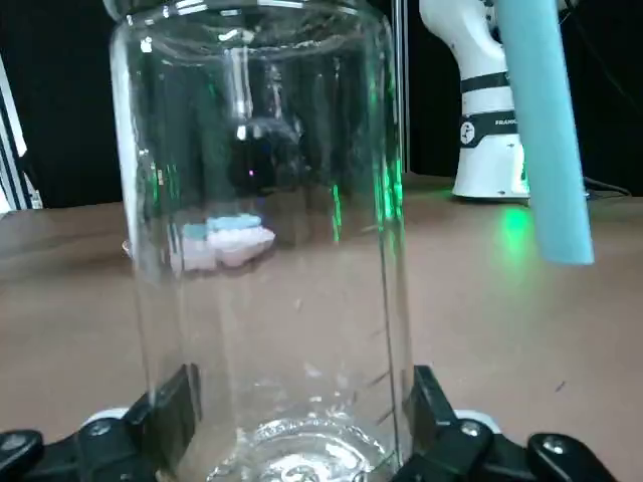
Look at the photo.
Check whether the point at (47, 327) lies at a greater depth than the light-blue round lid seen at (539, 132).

yes

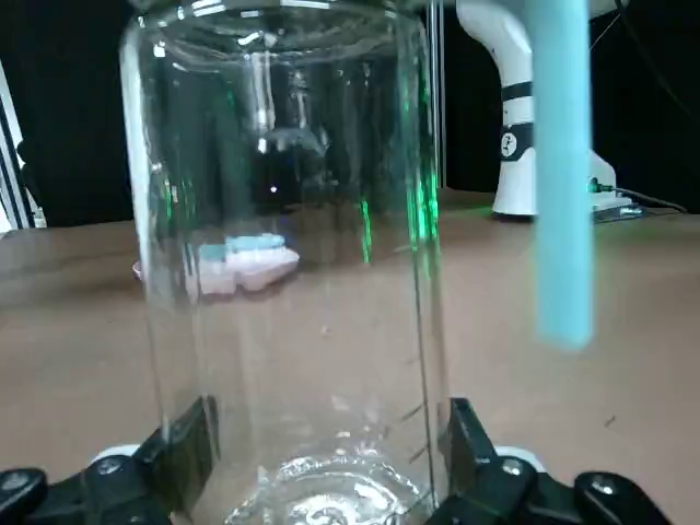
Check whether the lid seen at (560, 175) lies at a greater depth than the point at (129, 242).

no

